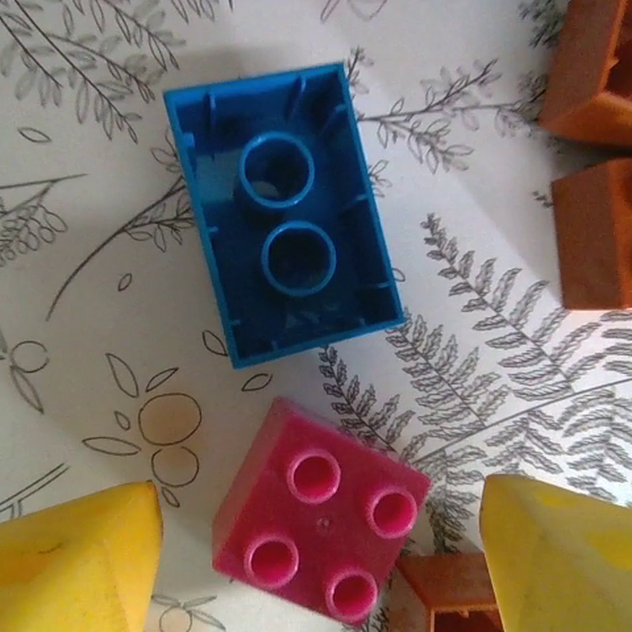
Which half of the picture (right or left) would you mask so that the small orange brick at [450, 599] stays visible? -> Left.
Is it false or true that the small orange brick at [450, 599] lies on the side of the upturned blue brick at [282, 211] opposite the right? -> False.
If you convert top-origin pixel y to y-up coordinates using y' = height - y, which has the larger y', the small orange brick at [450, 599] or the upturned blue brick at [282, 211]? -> The upturned blue brick.
